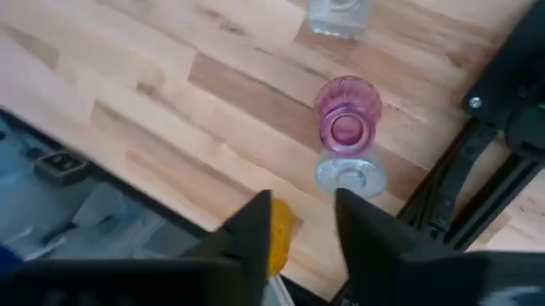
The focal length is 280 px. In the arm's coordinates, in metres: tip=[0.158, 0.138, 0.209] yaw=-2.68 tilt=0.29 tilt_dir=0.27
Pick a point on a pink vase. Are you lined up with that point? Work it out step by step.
Pink vase: at (349, 110)
Where the gripper would land: (331, 137)
Gap right in the image ≈ 0.012 m
Gap up in the image ≈ 0.019 m
Image right, in the arm's axes = (cos(yaw), sin(yaw)) = (cos(-2.68), sin(-2.68)) = (-0.895, -0.445)
Image up, in the arm's axes = (-sin(yaw), cos(yaw)) = (0.445, -0.895)
Move = gap right · image right + gap up · image up = 0.012 · (-0.895, -0.445) + 0.019 · (0.445, -0.895) = (-0.002, -0.022) m
Target = tip + move = (0.158, 0.138) + (-0.002, -0.022) = (0.156, 0.116) m
Length of the move = √((-0.002)² + (-0.022)²) = 0.022 m
Lined up (within 0.02 m)? 0.022 ≥ 0.02, so no
